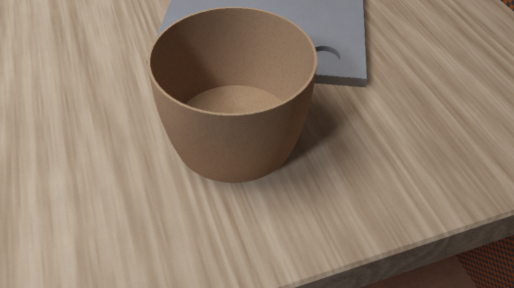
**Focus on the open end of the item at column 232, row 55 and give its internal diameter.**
about 9.1 centimetres

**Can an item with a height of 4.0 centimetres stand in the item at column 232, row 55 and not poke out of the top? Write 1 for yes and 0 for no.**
1

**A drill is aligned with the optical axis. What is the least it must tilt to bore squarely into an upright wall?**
about 49 deg

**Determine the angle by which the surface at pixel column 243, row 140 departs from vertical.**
about 4 deg

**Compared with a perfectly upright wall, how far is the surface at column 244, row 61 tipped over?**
about 9 deg

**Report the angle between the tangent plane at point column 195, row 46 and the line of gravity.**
about 4 deg

